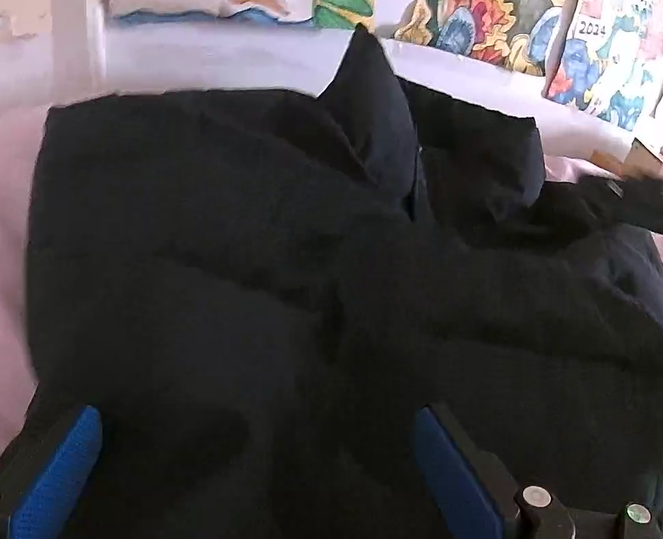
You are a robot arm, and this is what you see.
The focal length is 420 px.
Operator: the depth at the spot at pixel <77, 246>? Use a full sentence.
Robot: The photo places the spot at pixel <77, 246> at a depth of 14.6cm.
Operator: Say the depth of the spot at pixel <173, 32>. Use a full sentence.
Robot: The z-distance from the camera to the spot at pixel <173, 32> is 32.9cm.
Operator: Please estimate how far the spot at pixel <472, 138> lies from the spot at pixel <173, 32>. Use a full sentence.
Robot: The estimated distance from the spot at pixel <173, 32> to the spot at pixel <472, 138> is 29.0cm.
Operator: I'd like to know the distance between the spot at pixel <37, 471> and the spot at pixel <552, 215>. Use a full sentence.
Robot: The real-world distance between the spot at pixel <37, 471> and the spot at pixel <552, 215> is approximately 38.4cm.
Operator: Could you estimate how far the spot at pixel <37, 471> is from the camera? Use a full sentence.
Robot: The spot at pixel <37, 471> is at a depth of 6.5cm.
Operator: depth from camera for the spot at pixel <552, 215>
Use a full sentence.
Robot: The spot at pixel <552, 215> has a depth from the camera of 33.3cm.
